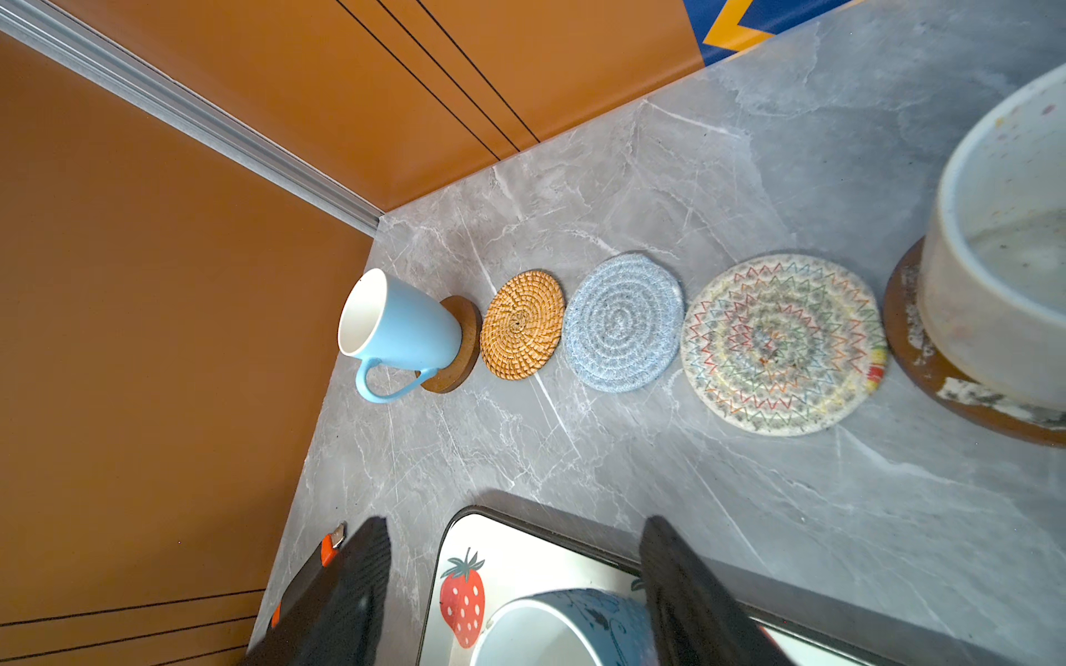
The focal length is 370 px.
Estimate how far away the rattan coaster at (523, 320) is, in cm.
35.0
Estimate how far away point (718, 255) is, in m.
0.27
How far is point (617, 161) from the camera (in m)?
0.36
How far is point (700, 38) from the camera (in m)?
0.34
